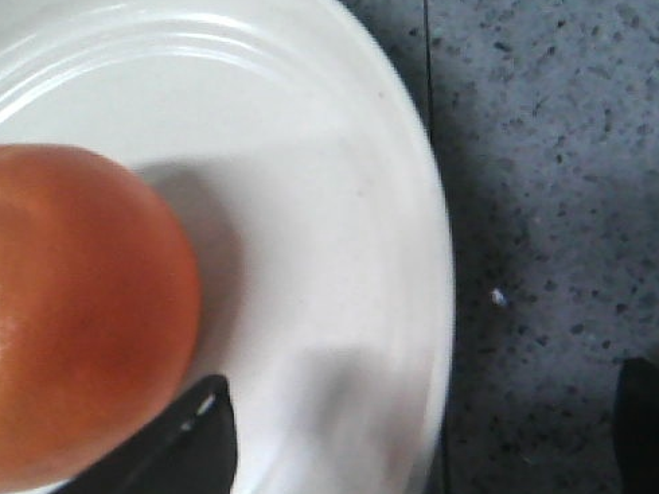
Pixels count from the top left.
Input: Compare the orange and the plate at pixel column 186, row 57: which is nearer the fingertips?
Output: The orange
